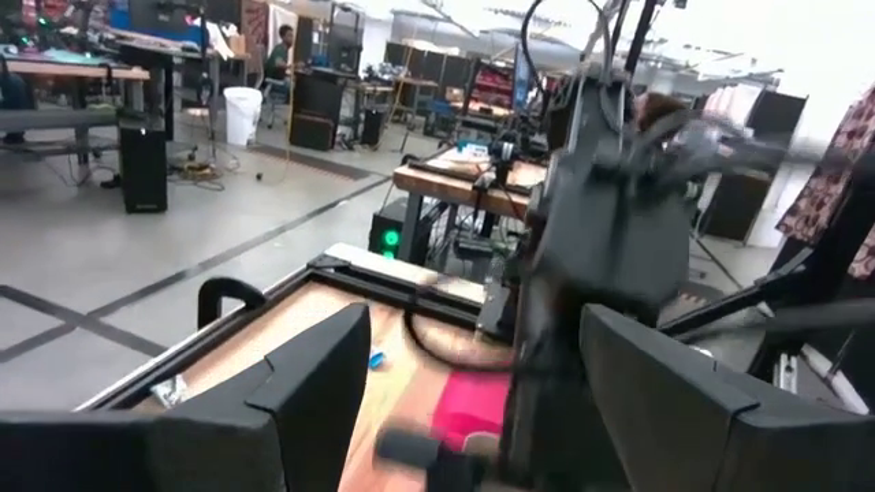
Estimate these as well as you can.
- What's the approach distance from the fingertips to the pink bin seen at 469,412?
1: 32.8 centimeters 2: 17.7 centimeters 3: 5.2 centimeters 4: 9.6 centimeters
- 1
- In the end effector frame, what up/down move lines me up with the pink bin seen at 469,412?
1: down: 30.2 centimeters 2: up: 30.2 centimeters
- 1
